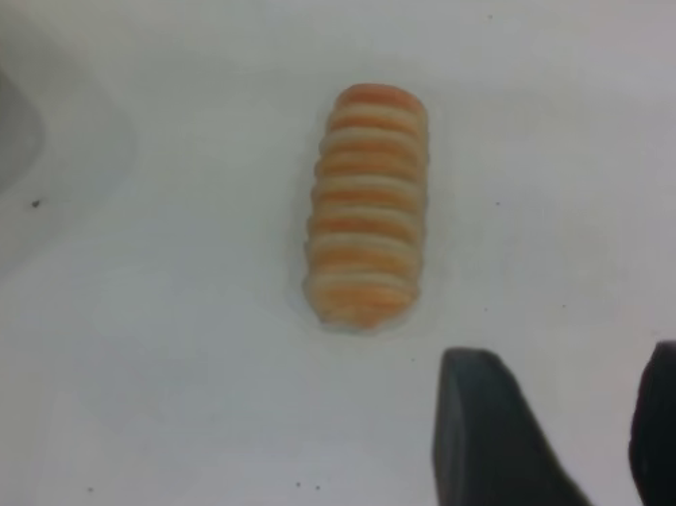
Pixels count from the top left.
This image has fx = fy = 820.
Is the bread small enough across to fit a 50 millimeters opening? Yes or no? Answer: No.
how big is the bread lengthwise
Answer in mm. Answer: 144 millimeters.
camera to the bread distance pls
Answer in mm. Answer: 439 millimeters.
